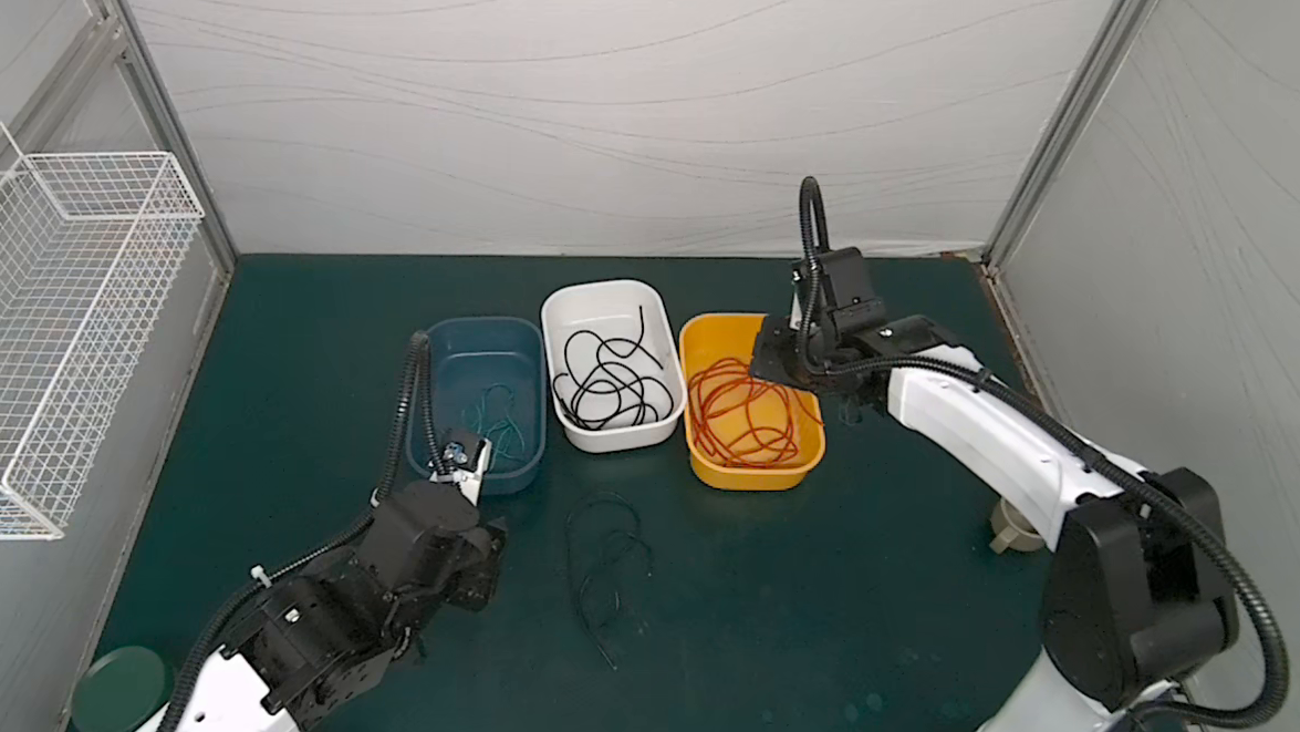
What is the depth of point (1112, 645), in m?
0.469
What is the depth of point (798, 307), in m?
0.730
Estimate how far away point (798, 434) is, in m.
1.033
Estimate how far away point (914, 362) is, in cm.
62.3
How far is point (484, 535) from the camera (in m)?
0.566
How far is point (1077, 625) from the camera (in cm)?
49.3
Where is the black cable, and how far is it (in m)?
(589, 599), 0.900 m
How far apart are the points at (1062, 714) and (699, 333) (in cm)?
61.1
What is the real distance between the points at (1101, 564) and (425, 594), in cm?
42.0
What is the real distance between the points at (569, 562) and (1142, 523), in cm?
58.4
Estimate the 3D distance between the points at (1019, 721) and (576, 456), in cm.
55.2
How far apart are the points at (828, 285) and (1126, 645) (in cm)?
33.7
